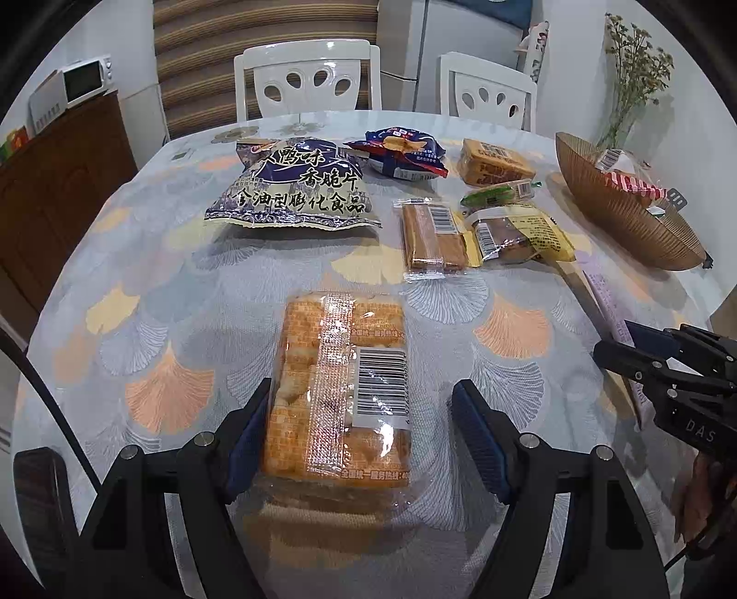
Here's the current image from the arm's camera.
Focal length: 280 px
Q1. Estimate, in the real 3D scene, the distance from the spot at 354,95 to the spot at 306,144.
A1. 561 mm

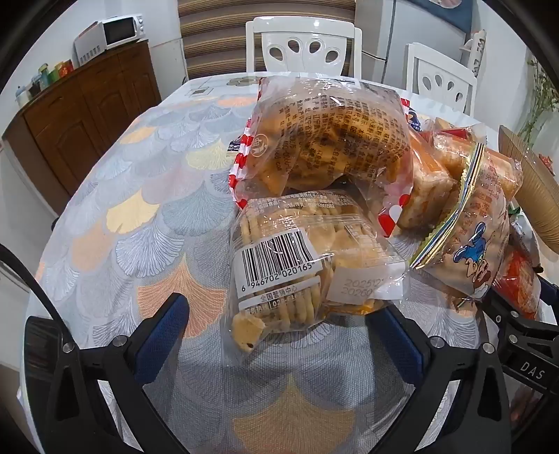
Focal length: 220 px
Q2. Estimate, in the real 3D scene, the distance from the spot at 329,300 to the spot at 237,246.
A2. 45 mm

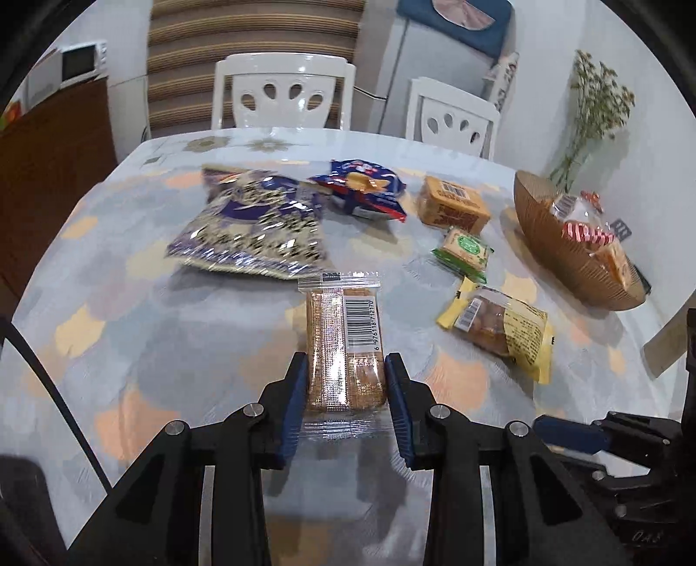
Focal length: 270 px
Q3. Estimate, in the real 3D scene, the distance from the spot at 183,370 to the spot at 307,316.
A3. 79 mm

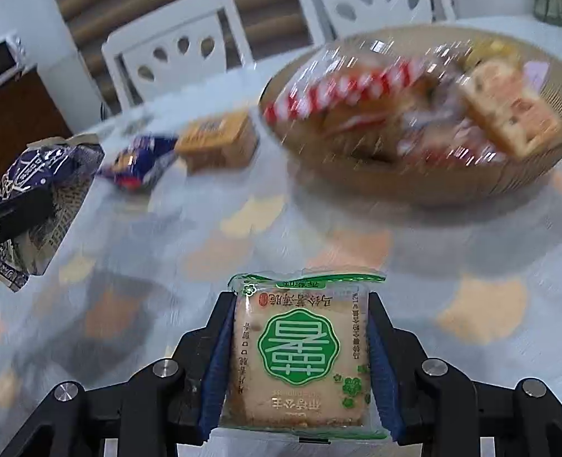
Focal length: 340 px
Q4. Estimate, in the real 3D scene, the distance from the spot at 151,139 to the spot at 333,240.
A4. 251 mm

